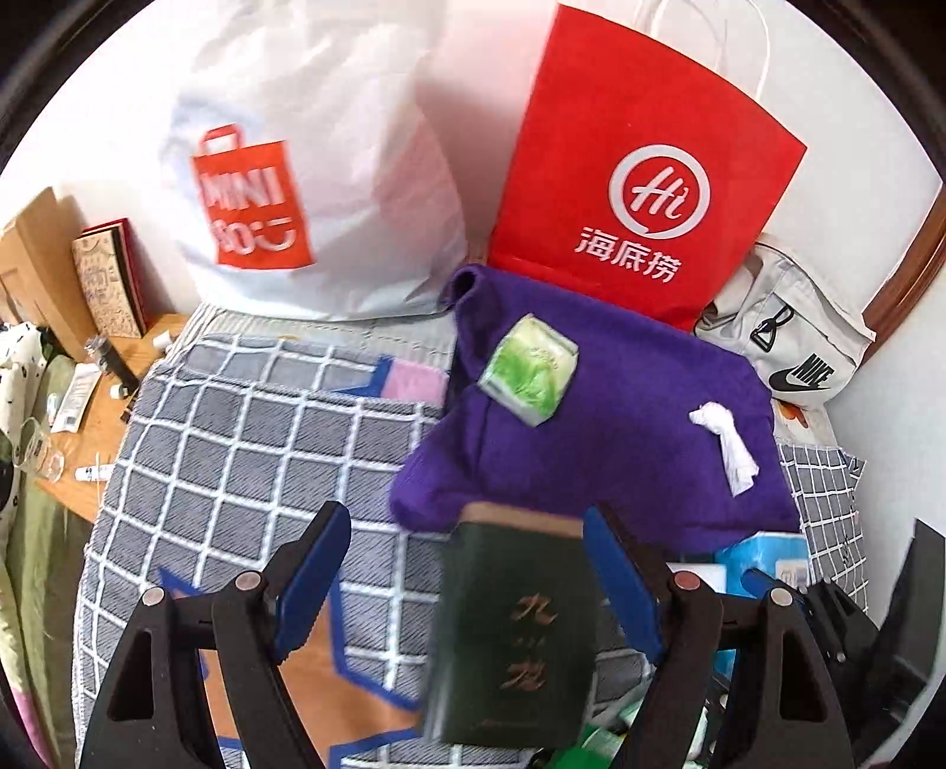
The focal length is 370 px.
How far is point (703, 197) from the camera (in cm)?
20.3
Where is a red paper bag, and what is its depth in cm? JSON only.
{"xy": [648, 174], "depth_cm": 20.1}
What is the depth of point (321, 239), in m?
0.18
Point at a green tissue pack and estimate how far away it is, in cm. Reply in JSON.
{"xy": [530, 370], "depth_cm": 25.2}
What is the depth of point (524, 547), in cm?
16.1
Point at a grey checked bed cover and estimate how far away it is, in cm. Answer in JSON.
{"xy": [237, 442], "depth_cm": 21.7}
